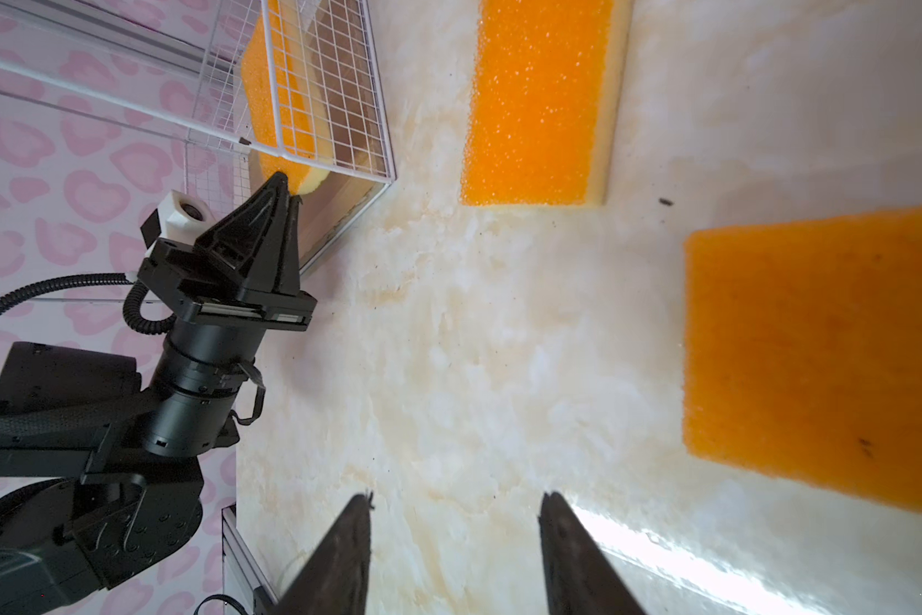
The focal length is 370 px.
**Question:** to point at the orange sponge at (303, 109) how must the gripper move in left right and up down
(Unit: mm)
**Answer:** Move the gripper 93 millimeters to the left and 84 millimeters up.

**Question:** Measured only along the gripper's pointing direction, how far away from the fingertips is the orange sponge at (303, 109), in mm?
**Answer:** I'd say 206 millimeters.

